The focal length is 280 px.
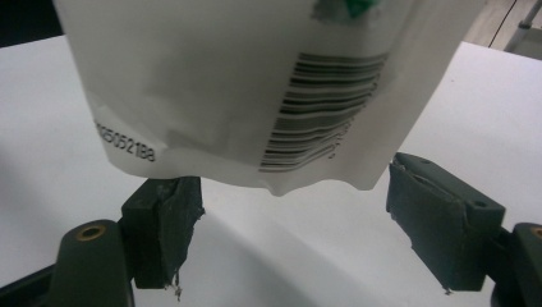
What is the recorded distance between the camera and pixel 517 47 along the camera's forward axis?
1257 millimetres

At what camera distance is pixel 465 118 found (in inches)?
8.81

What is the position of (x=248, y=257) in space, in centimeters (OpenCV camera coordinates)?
(-1.0, 4.9, 12.9)

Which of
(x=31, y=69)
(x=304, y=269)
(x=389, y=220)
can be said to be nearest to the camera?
(x=304, y=269)

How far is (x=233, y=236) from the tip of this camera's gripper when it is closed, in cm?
5.0

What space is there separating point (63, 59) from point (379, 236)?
0.310 metres

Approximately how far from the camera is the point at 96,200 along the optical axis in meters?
0.148

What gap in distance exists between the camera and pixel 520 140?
20.6 centimetres

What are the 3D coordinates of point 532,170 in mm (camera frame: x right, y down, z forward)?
(172, 12, 182)

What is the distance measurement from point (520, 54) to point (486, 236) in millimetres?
1687

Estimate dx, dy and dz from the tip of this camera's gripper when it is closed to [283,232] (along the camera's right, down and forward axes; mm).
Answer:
(-2, 33, 28)

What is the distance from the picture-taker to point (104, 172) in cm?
16.3

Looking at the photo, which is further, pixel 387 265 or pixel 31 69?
pixel 31 69

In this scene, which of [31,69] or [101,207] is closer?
[101,207]

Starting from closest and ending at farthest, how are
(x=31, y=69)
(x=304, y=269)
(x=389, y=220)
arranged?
(x=304, y=269), (x=389, y=220), (x=31, y=69)

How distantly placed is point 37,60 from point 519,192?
0.394 meters

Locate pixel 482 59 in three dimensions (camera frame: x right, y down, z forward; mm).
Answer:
(241, -107, 314)

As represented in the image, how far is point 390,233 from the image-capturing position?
143mm

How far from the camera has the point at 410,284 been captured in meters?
0.124

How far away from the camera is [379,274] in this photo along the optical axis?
0.127m

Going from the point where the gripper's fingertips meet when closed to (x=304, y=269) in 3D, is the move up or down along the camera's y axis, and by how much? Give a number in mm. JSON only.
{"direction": "down", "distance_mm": 47}

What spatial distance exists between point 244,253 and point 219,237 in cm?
1.5

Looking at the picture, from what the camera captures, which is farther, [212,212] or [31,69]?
[31,69]

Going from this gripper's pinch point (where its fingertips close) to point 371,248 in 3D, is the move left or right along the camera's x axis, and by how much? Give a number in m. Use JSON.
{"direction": "right", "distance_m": 0.041}

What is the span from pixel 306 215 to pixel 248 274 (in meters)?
0.043

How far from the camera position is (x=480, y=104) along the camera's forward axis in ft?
0.789

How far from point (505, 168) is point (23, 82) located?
0.370 metres
